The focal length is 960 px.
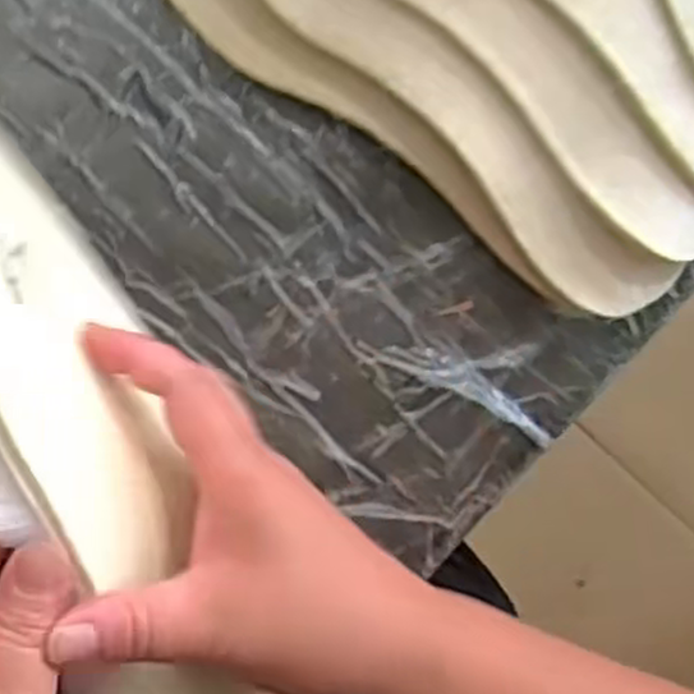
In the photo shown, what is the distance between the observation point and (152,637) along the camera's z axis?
0.28 m

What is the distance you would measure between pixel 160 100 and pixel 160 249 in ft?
0.21

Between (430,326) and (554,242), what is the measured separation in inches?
2.48

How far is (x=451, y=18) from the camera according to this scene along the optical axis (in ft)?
1.29

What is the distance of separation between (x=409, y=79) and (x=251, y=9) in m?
0.07

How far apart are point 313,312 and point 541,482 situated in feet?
2.96

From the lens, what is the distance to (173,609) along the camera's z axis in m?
0.29

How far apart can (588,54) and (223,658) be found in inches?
10.67

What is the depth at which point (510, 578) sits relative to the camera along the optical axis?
130.6 centimetres

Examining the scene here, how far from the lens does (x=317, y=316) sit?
423 mm

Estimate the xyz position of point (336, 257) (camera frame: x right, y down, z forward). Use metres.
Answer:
(-0.006, -0.040, 0.424)

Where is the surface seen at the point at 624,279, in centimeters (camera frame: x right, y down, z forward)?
(11.2, -2.9, 41.5)

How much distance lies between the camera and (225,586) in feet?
0.96

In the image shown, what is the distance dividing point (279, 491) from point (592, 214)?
18.5 cm

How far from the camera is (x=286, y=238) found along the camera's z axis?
41.9cm

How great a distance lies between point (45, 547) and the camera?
27.9 cm

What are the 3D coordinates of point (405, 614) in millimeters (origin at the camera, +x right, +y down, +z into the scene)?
(17, 82, 306)

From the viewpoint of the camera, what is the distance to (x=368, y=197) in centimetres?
42.4
